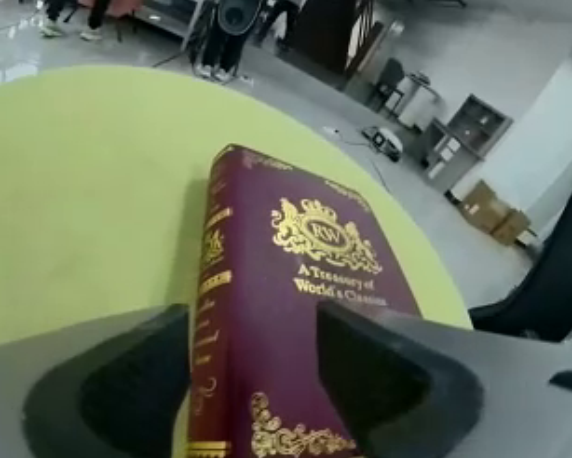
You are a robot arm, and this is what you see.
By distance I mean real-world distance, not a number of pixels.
The straight-line distance between pixel 220,64 and pixel 308,90 is 1.42 m.
From where the picture was taken, pixel 353,120 is about 3.68 m away.
Pixel 220,64 sits 2.41 m from the camera.
The image puts pixel 308,90 at a depth of 3.44 m.
Measured from the camera, pixel 112,302 is 0.14 m away.
